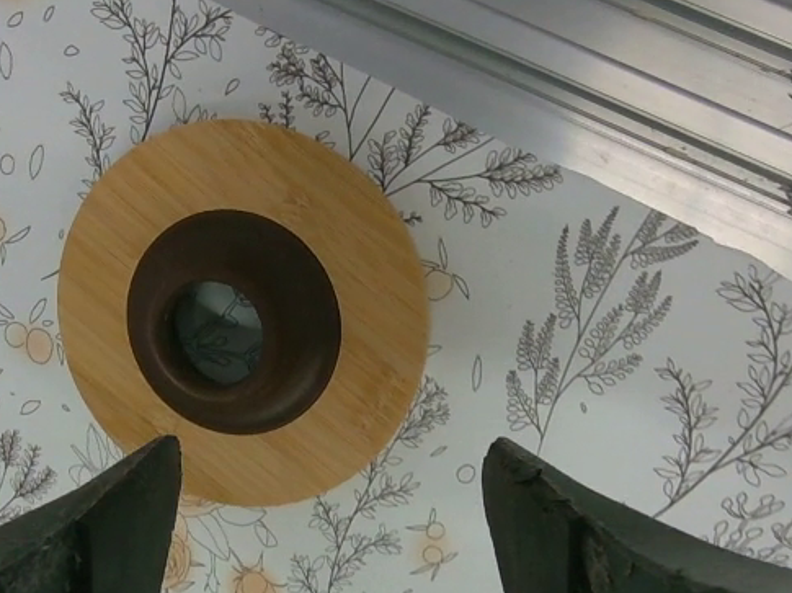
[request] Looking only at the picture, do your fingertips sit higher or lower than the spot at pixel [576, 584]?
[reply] Higher.
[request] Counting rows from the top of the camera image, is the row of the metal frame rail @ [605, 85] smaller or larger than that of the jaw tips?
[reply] Smaller.
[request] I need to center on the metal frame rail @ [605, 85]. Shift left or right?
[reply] Right.
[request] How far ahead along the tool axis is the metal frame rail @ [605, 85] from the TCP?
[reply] Approximately 9.1 cm.
